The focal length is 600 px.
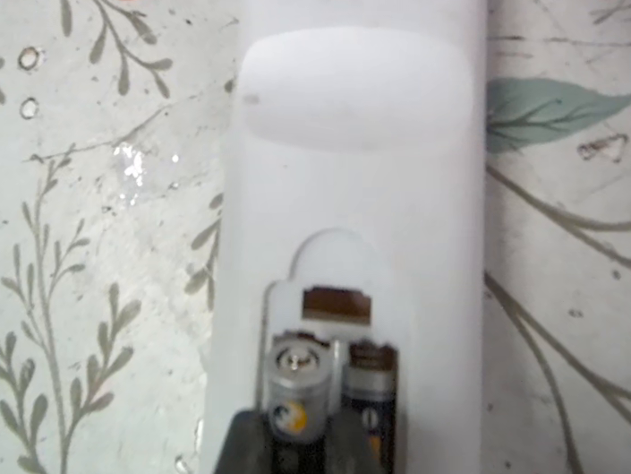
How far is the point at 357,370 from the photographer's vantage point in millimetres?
105

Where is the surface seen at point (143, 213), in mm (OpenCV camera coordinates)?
(-39, -6, 135)

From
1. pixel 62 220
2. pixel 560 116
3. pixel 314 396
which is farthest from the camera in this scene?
pixel 62 220

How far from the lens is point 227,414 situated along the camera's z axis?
113mm

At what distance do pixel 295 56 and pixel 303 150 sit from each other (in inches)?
0.66

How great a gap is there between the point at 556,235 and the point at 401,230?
0.114 feet

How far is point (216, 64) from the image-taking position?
0.433 feet

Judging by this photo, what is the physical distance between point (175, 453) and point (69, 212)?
5.4 cm

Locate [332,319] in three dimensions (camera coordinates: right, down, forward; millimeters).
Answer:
(3, 12, 106)

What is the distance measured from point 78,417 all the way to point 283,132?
76 millimetres

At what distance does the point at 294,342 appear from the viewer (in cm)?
10.1

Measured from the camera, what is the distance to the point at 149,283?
0.135m

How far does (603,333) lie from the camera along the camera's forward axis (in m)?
0.117

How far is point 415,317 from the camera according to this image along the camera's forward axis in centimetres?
10.3

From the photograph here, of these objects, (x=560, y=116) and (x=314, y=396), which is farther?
(x=560, y=116)

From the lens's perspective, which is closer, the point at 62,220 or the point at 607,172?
the point at 607,172

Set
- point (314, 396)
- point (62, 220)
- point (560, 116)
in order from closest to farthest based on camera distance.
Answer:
point (314, 396), point (560, 116), point (62, 220)

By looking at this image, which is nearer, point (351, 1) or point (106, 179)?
point (351, 1)

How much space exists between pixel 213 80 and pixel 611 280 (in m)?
0.089

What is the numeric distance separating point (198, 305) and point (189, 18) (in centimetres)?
6.0

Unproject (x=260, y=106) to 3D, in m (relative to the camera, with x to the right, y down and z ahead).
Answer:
(-0.010, -0.023, 0.109)

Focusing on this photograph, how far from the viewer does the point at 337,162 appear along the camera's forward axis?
106 mm

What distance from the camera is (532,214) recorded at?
12.0 cm
